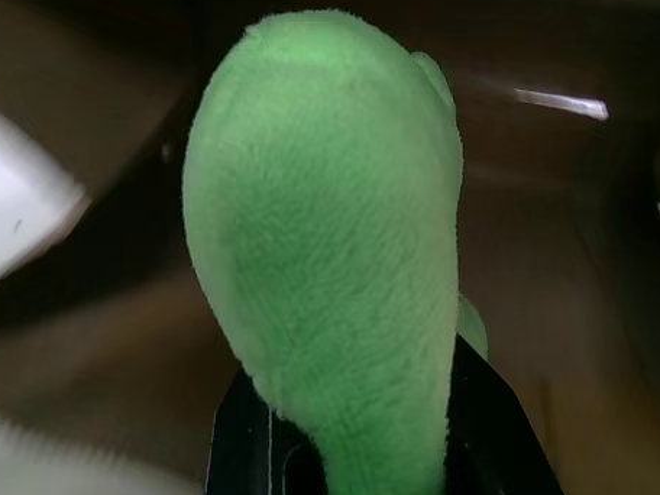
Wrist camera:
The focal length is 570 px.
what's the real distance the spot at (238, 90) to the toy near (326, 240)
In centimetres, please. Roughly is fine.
Best guess: 2 cm.
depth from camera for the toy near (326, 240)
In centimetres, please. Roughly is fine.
Its depth is about 5 cm.
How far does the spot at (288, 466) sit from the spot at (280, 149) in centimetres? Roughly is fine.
I'd say 3 cm.
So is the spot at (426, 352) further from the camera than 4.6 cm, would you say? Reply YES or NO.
YES.
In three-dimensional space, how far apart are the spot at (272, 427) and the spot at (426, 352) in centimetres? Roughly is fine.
I get 2 cm.
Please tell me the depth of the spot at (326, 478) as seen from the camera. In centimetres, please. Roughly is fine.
Around 6 cm.
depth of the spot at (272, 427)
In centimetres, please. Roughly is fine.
Approximately 6 cm.
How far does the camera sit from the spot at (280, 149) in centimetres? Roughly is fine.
I'd estimate 5 cm.
